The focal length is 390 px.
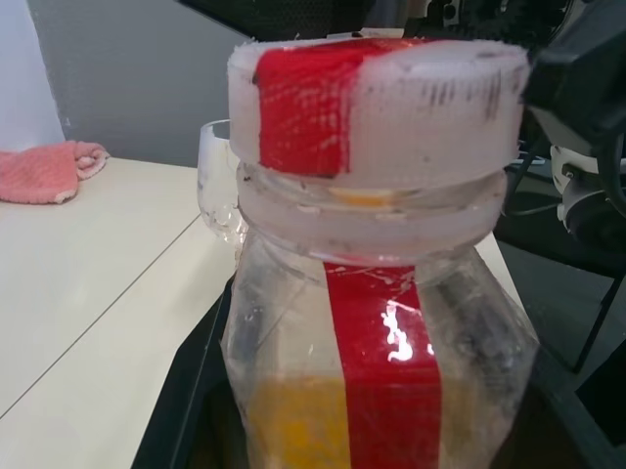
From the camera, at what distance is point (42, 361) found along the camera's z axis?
294 millimetres

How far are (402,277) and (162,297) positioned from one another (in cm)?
34.5

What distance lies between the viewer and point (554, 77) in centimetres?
6.1

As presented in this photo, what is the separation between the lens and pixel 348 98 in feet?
0.187

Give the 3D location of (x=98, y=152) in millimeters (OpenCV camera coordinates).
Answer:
(-382, -154, 678)

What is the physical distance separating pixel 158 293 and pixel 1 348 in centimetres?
12.5

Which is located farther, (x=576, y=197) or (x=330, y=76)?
(x=576, y=197)

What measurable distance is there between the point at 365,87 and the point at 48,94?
872mm

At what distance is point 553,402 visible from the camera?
0.060m

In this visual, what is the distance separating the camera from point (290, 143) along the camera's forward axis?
0.203 ft

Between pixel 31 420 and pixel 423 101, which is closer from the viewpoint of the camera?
pixel 423 101

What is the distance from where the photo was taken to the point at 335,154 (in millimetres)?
60

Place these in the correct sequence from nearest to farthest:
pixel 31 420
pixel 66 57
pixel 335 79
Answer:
1. pixel 335 79
2. pixel 31 420
3. pixel 66 57

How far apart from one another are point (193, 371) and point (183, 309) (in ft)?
1.010

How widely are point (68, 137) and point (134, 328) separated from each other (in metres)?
0.621

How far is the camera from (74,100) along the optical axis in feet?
2.361

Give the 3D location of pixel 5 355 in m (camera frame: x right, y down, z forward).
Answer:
(-0.241, 0.091, 0.298)

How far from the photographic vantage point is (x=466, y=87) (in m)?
0.057

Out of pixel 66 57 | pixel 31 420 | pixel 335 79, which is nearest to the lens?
pixel 335 79

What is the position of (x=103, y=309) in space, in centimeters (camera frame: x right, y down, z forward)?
(-19.1, 6.4, 34.8)

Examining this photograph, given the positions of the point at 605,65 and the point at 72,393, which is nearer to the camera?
the point at 605,65

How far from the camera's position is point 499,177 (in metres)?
0.064
